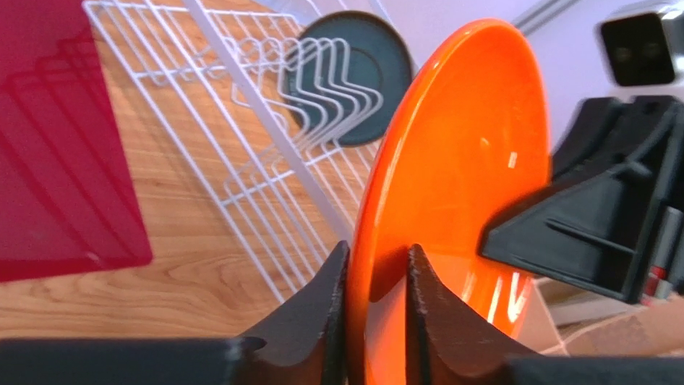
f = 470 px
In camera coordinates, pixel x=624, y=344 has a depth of 0.65 metres.
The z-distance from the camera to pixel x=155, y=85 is 0.39 metres.
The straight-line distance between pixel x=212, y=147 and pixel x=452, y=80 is 0.28 metres.
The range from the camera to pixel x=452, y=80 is 0.16 metres.
